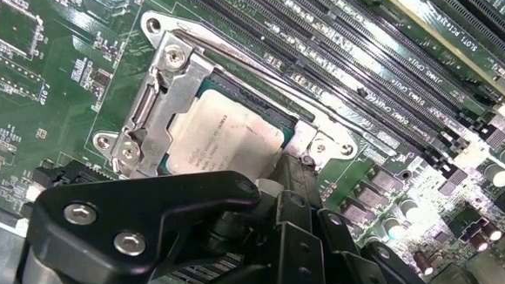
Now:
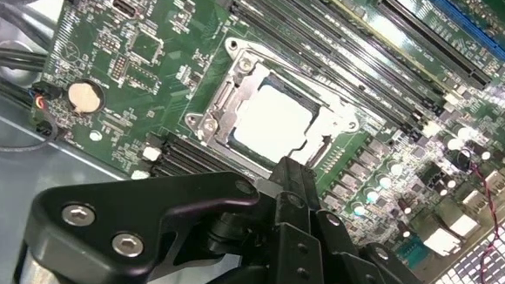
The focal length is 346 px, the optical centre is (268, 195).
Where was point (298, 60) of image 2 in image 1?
[260, 50]
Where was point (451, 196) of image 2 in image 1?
[491, 249]
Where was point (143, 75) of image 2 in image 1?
[19, 74]
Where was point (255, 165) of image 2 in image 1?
hidden
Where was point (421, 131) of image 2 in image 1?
[455, 161]
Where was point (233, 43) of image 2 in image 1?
[154, 23]
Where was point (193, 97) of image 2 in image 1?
[102, 108]
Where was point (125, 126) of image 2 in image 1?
[7, 152]
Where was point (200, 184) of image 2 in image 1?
on the gripper
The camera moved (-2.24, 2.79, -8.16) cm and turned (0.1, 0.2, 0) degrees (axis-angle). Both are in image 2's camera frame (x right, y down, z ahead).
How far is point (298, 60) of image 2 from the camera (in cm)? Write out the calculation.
Same point in image 1: (260, 50)
Lens distortion: small
Corrected for the turn = (260, 50) rotated by (-0.1, -0.2, 0) degrees = (259, 51)
Parallax in x = 259 − 298 = -39 px
Pixels from centre = 259 − 268 = -9 px
Depth = (focal length × move right − pixels from centre × move ahead) ÷ parallax = (346 × (-2.24) − (-9) × (-8.16)) ÷ (-39) = (-775.04 − 73.44) ÷ (-39) = -848.48 ÷ (-39) = 21.8 cm
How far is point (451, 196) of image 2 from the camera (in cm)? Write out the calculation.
Same point in image 1: (491, 249)
Lens distortion: small
Corrected for the turn = (491, 249) rotated by (-0.1, -0.2, 0) degrees = (489, 249)
Parallax in y = 249 − 196 = 53 px
Pixels from centre = 249 − 195 = 54 px
Depth = (focal length × move down − pixels from centre × move ahead) ÷ parallax = (346 × 2.79 − 54 × (-8.16)) ÷ 53 = (965.34 − (-440.64)) ÷ 53 = 1405.98 ÷ 53 = 26.5 cm
